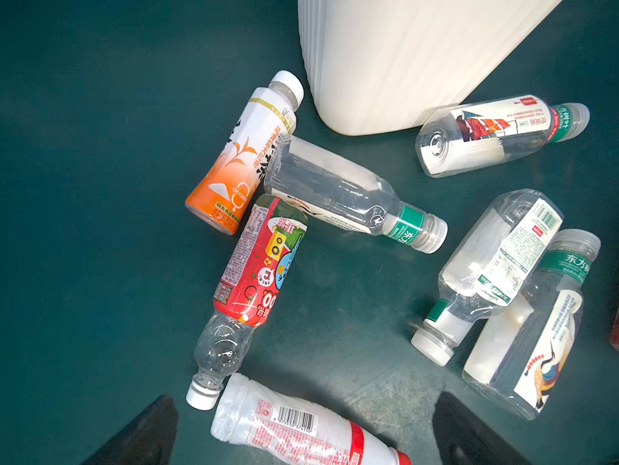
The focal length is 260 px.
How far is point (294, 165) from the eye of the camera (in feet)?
0.894

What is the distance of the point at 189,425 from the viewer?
0.888 ft

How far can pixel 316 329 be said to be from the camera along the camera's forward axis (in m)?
0.300

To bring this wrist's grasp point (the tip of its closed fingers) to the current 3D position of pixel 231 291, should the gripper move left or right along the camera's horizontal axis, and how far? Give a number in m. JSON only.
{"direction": "left", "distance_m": 0.072}

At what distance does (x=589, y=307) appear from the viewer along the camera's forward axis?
0.329m

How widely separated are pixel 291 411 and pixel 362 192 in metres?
0.212

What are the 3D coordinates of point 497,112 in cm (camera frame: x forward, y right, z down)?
(29.1, 20.0, -11.8)

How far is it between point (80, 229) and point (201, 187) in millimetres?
169

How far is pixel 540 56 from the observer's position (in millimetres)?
400

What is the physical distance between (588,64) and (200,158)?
561mm

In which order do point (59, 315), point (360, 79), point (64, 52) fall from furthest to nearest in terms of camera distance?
point (64, 52), point (59, 315), point (360, 79)

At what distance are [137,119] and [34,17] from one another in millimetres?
197

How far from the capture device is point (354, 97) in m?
0.278

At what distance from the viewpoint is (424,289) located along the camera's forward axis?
319 mm

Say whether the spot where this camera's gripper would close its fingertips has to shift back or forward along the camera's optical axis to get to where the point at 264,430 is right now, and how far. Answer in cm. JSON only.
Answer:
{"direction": "forward", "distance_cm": 13.6}

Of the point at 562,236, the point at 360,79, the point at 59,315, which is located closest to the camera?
the point at 360,79

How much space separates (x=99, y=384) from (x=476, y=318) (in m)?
0.419

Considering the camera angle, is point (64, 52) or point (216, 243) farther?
point (64, 52)

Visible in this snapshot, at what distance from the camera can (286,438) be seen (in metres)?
0.227

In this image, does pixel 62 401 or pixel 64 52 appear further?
pixel 64 52

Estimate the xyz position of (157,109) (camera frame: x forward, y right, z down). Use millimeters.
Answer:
(342, -197, -147)

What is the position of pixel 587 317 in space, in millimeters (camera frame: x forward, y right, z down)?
(327, 348, 100)

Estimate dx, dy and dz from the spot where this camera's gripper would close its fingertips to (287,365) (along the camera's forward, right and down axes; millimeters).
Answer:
(200, -22, 87)

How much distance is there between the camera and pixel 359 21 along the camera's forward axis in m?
0.211

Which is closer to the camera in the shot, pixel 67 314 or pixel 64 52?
pixel 67 314

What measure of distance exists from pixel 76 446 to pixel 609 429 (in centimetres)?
61.1

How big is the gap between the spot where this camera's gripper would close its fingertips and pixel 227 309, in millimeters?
173
